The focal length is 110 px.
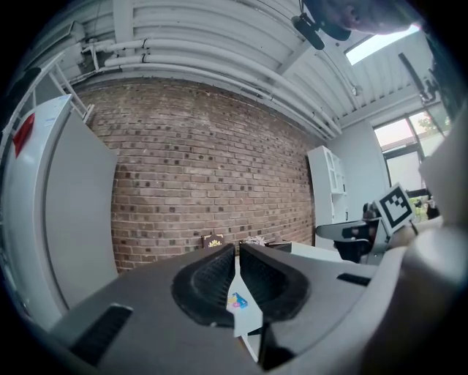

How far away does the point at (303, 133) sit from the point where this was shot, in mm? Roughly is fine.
1658 mm.
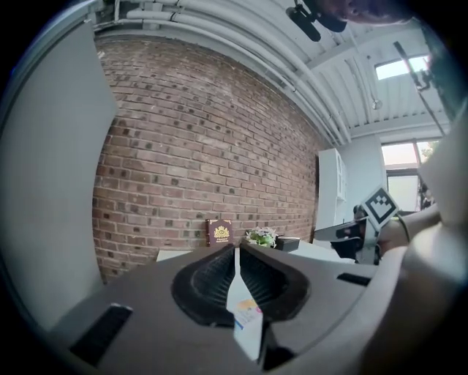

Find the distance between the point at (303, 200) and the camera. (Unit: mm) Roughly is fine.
1206 mm.
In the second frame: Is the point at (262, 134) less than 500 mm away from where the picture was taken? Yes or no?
No.
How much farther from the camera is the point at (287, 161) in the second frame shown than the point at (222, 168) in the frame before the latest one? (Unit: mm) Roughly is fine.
141 mm.
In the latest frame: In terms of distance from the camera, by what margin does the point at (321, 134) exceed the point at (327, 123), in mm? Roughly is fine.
257 mm.
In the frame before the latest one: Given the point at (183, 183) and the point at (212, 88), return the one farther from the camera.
The point at (212, 88).
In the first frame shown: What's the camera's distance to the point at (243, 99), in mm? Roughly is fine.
1195 mm.
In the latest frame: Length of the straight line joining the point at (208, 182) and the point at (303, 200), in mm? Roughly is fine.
1139 mm.
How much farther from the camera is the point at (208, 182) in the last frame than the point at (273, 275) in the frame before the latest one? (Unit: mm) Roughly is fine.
613 mm.
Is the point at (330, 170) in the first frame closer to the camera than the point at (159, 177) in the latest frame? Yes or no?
No.
